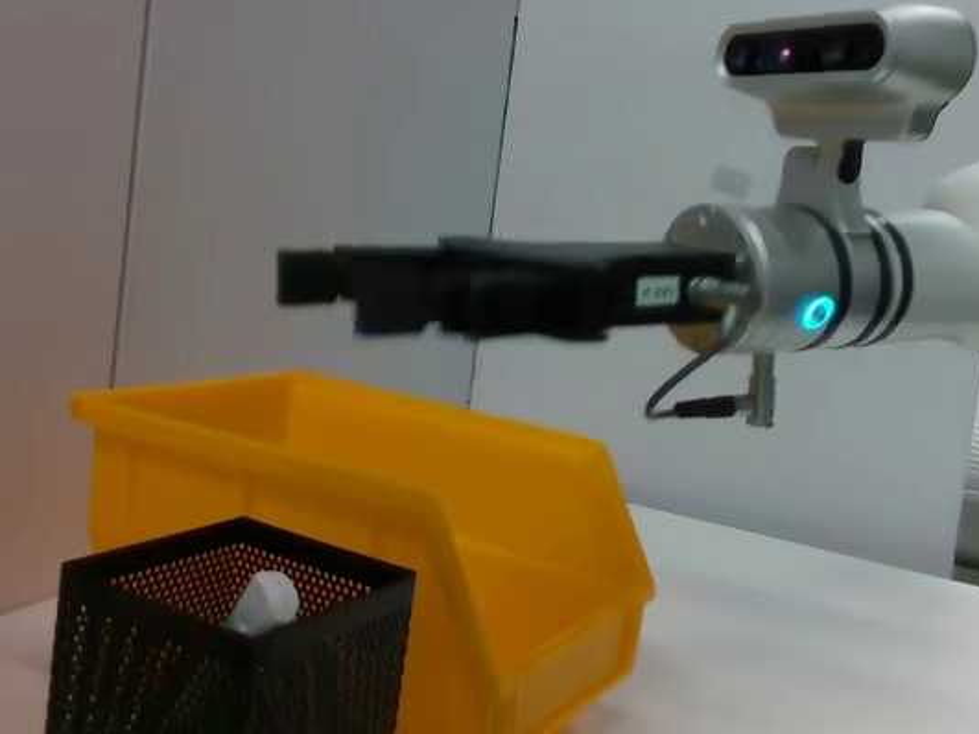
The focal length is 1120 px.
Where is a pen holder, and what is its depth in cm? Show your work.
Location: (218, 661)
Edge pixels: (56, 626), (410, 626)
Apparent span = 410 − 56 = 354 px
True span ≈ 9.8 cm
Depth = focal length × true span ÷ apparent span = 1120 × 9.8 ÷ 354 = 31.0 cm
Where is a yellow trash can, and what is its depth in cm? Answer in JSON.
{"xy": [461, 497], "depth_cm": 54.5}
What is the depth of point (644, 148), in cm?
91.5
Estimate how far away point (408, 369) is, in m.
0.863
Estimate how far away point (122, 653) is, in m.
0.301
